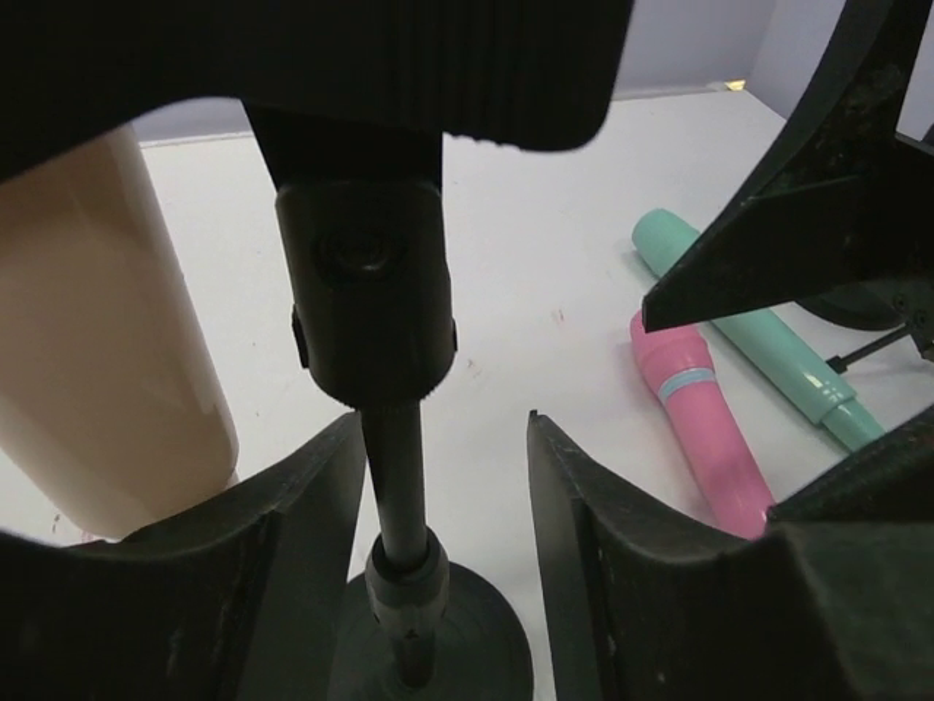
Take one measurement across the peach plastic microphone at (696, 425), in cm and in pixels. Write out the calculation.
True size ≈ 3.3 cm
Opposite edges: (677, 435), (728, 409)
Apparent size = √((728 − 677)² + (435 − 409)²) = 57 px
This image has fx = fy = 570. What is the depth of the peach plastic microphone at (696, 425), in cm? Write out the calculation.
Depth = focal length × true size / apparent size = 570 × 3.3 / 57 = 33.0 cm
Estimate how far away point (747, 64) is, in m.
0.739
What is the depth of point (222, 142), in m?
0.572
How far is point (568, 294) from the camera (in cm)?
45.0
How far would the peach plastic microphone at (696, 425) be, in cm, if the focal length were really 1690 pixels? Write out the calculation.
Depth = focal length × true size / apparent size = 1690 × 3.3 / 57 = 97.8 cm
